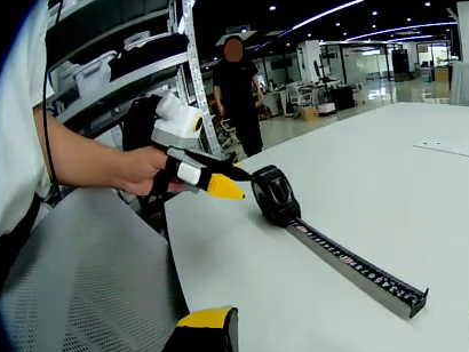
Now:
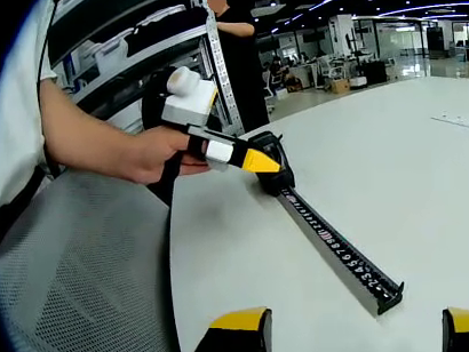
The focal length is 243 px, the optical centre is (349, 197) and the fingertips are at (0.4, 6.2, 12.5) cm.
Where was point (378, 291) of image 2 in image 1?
[407, 299]
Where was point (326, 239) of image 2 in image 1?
[348, 262]
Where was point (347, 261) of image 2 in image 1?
[373, 279]
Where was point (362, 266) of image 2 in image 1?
[387, 281]
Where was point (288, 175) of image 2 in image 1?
[295, 207]
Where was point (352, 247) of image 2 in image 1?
[375, 267]
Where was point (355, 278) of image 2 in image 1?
[384, 292]
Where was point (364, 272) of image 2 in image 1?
[390, 286]
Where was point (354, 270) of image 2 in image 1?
[381, 285]
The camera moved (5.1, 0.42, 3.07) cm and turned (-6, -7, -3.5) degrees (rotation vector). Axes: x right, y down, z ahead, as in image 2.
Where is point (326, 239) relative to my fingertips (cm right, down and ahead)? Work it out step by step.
Match in image 1: (348, 262)
Lens distortion: small
Corrected for the turn = (348, 262) rotated by (6, 7, 3.5) degrees = (374, 236)
Shift in x = 374 − 326 = 48 px
Pixels from centre = 374 − 349 = 25 px
Depth = (focal length × move right − pixels from centre × move ahead) ÷ shift = (243 × 5.1 − 25 × 3.07) ÷ 48 = (1239.3 − 76.75) ÷ 48 = 1162.55 ÷ 48 = 24.2 cm
Right of the camera = (x − centre x) × depth ÷ focal length = (326 − 349) × 24.2 ÷ 243 = -2.3 cm
Down from the camera = (y − centre y) × depth ÷ focal length = (239 − 197) × 24.2 ÷ 243 = 4.2 cm
Offset = (right, down, depth) − fingertips = (-2.3, 4.2, 24.2) − (0.4, 6.2, 12.5) = (-2.7, -2.0, 11.7) cm
Between the fingers? no
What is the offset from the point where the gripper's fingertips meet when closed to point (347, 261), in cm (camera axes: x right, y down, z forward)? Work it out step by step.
Match in image 1: (373, 279)
Lens distortion: small
Corrected for the turn = (373, 279) rotated by (6, 7, 3.5) degrees = (398, 255)
Shift in x = 398 − 347 = 51 px
Pixels from centre = 398 − 349 = 49 px
Depth = (focal length × move right − pixels from centre × move ahead) ÷ shift = (243 × 5.1 − 49 × 3.07) ÷ 51 = (1239.3 − 150.43) ÷ 51 = 1088.87 ÷ 51 = 21.4 cm
Right of the camera = (x − centre x) × depth ÷ focal length = (347 − 349) × 21.4 ÷ 243 = -0.2 cm
Down from the camera = (y − centre y) × depth ÷ focal length = (261 − 197) × 21.4 ÷ 243 = 5.6 cm
Offset = (right, down, depth) − fingertips = (-0.2, 5.6, 21.4) − (0.4, 6.2, 12.5) = (-0.6, -0.6, 8.9) cm
Between the fingers? no
